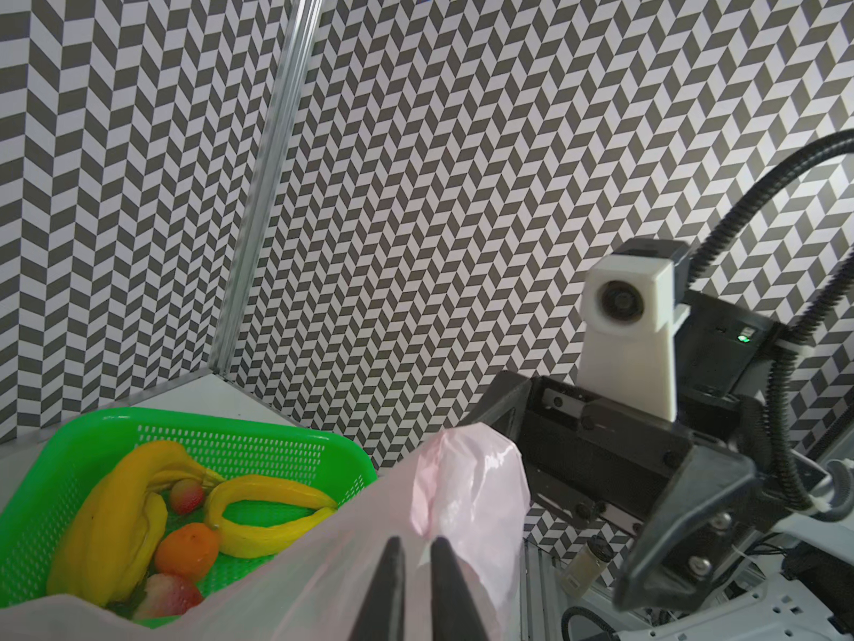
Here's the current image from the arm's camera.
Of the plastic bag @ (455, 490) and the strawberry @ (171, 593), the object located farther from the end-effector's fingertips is the strawberry.
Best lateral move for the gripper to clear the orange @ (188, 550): right.
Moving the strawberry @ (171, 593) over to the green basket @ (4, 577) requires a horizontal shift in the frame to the left.
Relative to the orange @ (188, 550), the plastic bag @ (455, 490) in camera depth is closer.
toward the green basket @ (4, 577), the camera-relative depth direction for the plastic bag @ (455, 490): farther
